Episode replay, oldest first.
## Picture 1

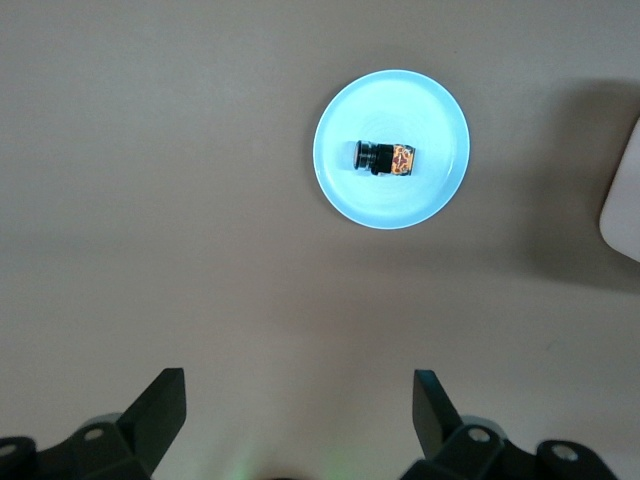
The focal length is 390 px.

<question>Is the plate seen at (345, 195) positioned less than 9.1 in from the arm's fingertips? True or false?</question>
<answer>false</answer>
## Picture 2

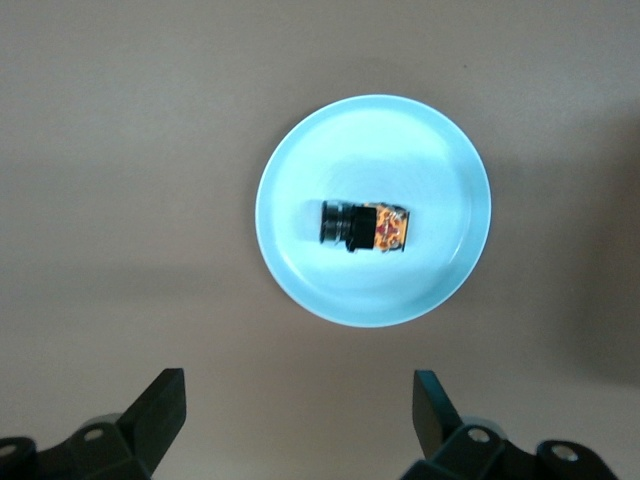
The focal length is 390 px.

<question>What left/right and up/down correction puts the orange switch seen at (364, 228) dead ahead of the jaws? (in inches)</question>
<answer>1.6 in right, 2.5 in up</answer>
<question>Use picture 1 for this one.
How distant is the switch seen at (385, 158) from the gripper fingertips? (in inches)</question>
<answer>13.4 in</answer>
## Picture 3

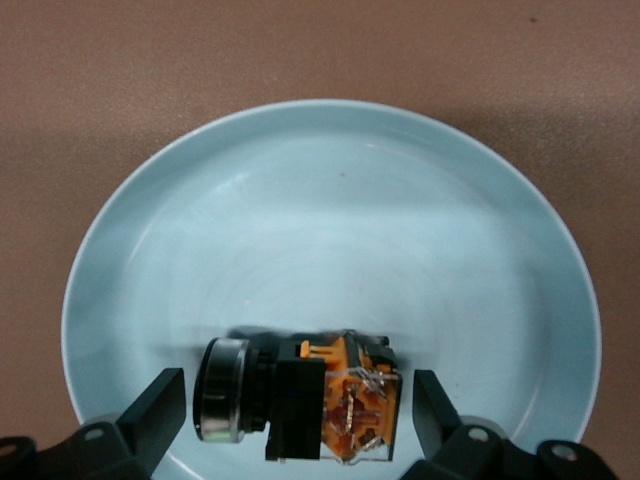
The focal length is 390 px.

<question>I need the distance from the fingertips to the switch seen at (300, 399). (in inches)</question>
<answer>1.5 in</answer>
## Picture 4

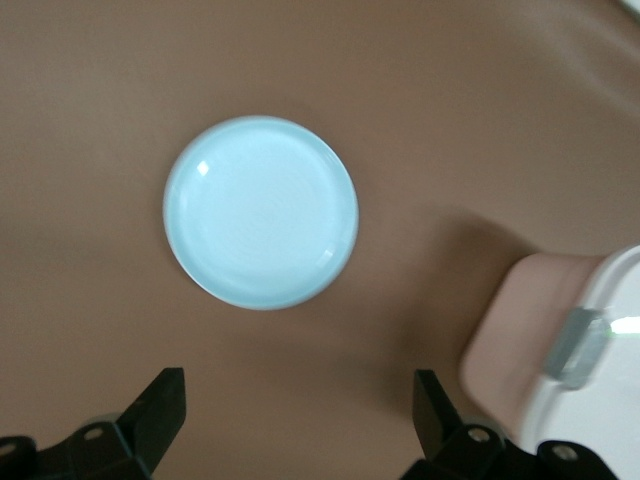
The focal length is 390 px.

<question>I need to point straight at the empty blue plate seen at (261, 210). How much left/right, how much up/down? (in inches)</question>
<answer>2.1 in left, 3.0 in up</answer>
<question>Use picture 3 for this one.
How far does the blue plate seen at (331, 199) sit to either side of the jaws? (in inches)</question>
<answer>0.5 in right</answer>
